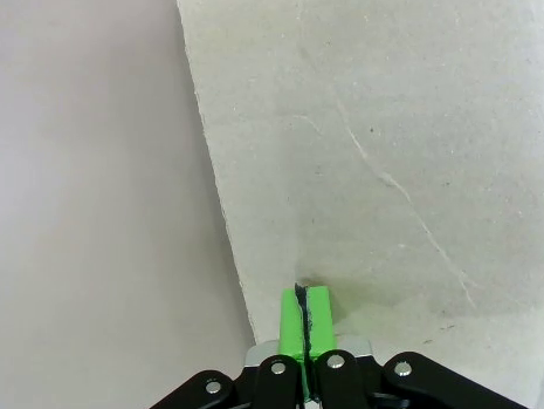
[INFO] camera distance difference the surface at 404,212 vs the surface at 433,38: 0.022 m.
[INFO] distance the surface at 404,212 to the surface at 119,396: 0.234 m.
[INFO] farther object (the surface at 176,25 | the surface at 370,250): The surface at 176,25.
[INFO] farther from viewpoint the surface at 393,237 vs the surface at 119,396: The surface at 119,396.
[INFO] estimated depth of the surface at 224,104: 0.142 m.
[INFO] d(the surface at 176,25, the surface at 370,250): 0.135 m.
